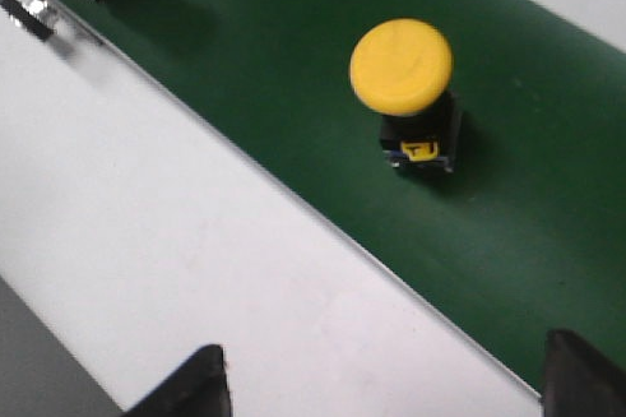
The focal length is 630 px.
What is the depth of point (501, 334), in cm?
26.4
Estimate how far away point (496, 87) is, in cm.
29.6
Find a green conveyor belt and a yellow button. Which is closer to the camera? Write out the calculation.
Green conveyor belt: pixel (613, 208), depth ≈ 26.9 cm
Yellow button: pixel (400, 68), depth ≈ 21.5 cm
Comparison: 21.5 < 26.9
Answer: yellow button
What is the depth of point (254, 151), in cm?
31.4
